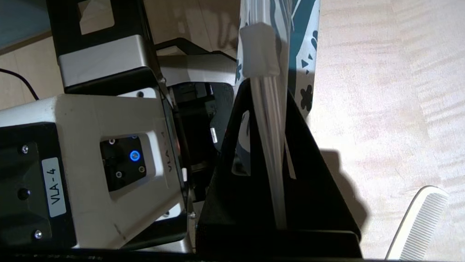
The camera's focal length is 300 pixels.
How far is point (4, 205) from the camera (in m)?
0.202
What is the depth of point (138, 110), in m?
0.380
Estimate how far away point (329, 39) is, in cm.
27.9
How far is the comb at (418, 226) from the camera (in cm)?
24.7
